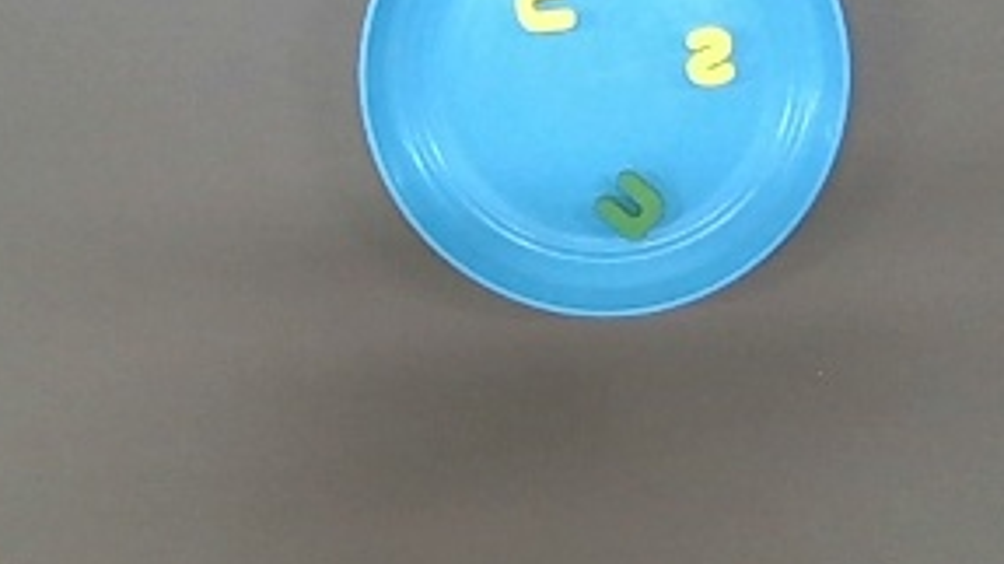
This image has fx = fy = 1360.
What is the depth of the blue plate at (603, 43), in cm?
54.8
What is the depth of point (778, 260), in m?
0.58
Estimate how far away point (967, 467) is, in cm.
58.9
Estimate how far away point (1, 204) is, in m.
0.59
